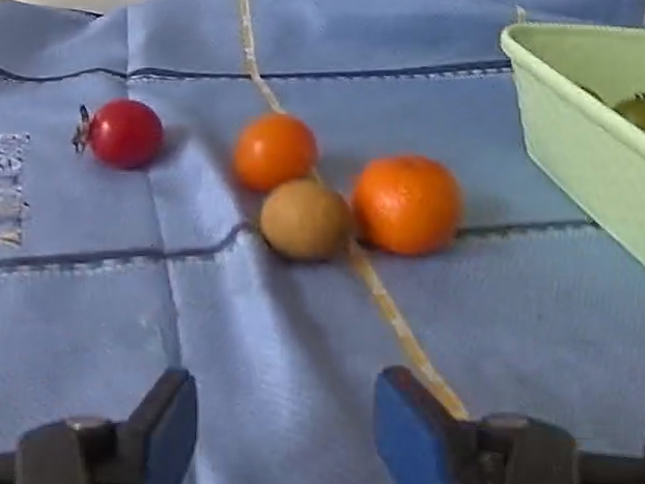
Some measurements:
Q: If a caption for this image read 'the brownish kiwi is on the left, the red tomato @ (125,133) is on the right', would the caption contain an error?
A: yes
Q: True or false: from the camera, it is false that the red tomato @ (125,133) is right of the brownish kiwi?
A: true
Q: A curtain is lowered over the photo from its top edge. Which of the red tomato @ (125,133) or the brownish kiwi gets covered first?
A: the red tomato
